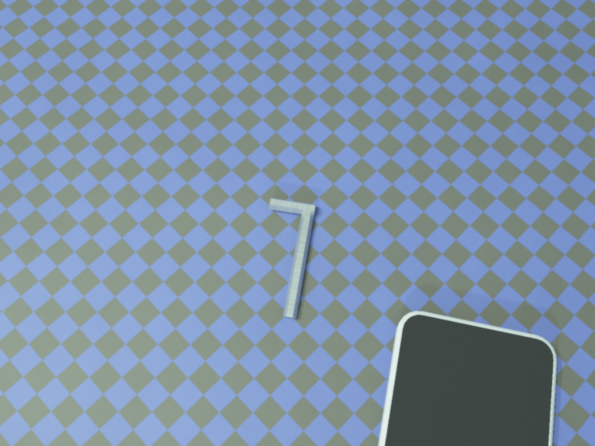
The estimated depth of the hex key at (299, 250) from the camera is 0.311 m.
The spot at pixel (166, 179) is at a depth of 0.332 m.
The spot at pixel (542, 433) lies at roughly 0.276 m from the camera.
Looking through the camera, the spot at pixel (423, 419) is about 0.278 m away.
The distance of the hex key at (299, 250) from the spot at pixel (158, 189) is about 0.085 m.
